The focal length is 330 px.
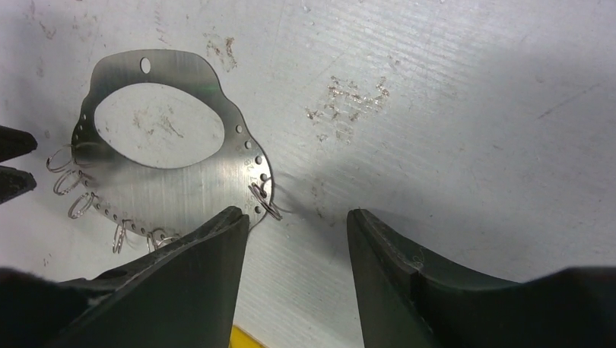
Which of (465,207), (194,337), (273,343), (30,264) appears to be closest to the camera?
(194,337)

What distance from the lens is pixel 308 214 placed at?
16.4 centimetres

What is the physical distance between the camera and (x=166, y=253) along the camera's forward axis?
0.296 feet

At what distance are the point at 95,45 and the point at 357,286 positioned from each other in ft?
0.704

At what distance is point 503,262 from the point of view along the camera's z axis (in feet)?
0.424

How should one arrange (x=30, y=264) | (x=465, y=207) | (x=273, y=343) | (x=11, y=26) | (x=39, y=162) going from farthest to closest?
1. (x=30, y=264)
2. (x=39, y=162)
3. (x=11, y=26)
4. (x=273, y=343)
5. (x=465, y=207)

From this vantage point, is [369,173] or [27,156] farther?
[27,156]

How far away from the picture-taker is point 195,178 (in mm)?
192

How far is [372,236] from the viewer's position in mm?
105

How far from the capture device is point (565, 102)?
4.36 inches

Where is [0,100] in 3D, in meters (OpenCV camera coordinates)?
(-0.262, -0.062, 0.274)

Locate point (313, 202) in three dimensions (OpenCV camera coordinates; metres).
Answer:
(0.003, 0.014, 0.161)

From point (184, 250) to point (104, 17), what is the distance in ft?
0.598

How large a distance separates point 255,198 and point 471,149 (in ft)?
0.345

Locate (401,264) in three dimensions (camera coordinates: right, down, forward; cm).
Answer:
(2.3, 2.2, 8.0)

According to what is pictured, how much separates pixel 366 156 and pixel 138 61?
14.7cm

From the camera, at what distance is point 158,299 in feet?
0.200

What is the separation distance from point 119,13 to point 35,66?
105 mm

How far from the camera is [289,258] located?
0.174m

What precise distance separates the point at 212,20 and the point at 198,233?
113 mm

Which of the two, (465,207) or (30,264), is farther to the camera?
(30,264)

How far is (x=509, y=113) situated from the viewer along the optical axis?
0.118m

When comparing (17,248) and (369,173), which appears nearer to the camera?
(369,173)
